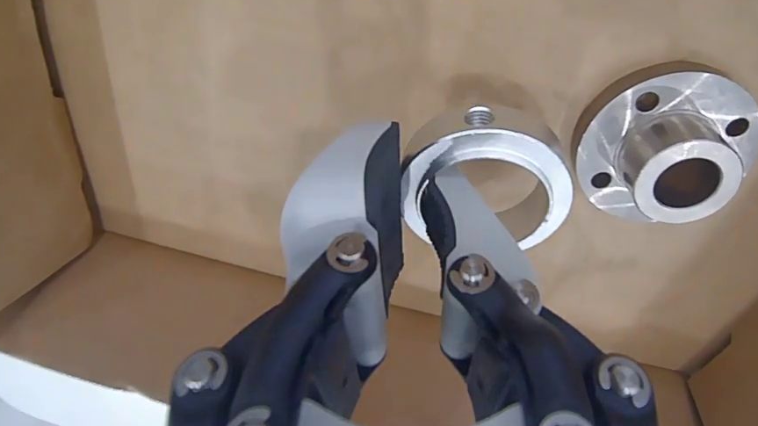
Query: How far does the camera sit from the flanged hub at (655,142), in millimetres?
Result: 118
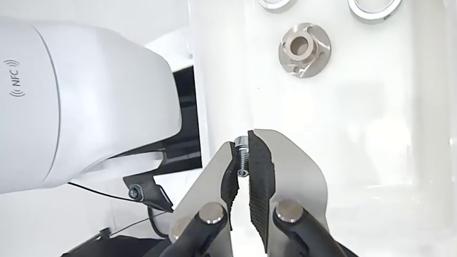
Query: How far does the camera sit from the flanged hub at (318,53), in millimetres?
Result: 259
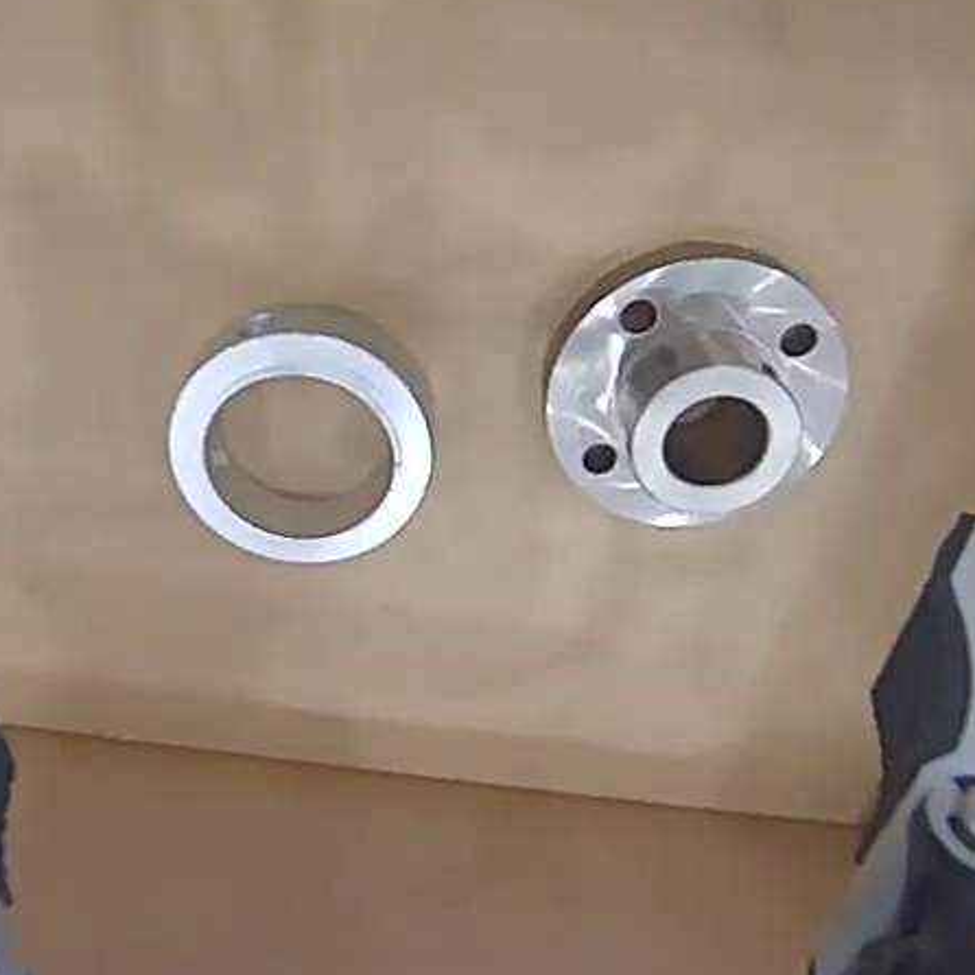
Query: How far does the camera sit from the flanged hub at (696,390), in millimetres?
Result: 177
